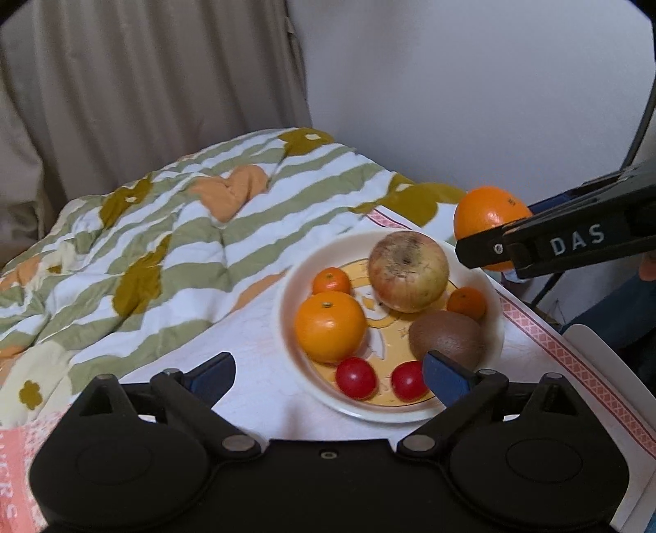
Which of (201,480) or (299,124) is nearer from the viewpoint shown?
(201,480)

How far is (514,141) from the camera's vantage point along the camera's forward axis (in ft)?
1.911

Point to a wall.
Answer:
[472, 103]

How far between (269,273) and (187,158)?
76.9cm

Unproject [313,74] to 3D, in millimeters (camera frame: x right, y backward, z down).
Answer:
(-59, -1017, -847)

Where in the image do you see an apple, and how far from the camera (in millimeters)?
[407, 271], 243 millimeters

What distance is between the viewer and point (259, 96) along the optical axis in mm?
1163

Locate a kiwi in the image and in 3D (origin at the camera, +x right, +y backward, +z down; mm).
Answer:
(445, 336), at (89, -219, 39)

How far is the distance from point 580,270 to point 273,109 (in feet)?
4.445

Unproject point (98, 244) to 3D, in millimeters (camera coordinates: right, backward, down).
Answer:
(-682, -716, -122)

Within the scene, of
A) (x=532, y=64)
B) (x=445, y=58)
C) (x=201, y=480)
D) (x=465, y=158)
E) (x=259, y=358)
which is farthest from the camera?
(x=465, y=158)

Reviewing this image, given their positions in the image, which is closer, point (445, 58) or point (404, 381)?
point (404, 381)

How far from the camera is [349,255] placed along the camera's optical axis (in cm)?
31.9

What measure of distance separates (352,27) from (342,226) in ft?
2.410

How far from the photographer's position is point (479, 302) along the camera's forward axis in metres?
0.250

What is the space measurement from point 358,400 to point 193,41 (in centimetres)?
129.6

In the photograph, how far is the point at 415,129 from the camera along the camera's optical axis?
822 millimetres

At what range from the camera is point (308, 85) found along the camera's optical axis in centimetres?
109.2

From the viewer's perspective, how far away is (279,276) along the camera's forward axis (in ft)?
1.757

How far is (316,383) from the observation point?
0.728 feet

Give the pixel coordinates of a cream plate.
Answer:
(494, 316)
